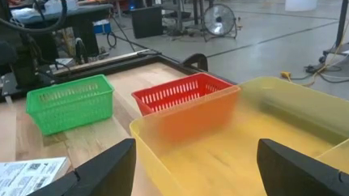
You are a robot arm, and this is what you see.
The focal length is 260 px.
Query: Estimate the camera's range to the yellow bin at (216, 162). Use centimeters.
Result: 35.4 centimeters
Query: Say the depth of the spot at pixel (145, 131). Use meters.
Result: 0.352 meters
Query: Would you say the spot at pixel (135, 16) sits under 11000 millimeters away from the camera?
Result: Yep
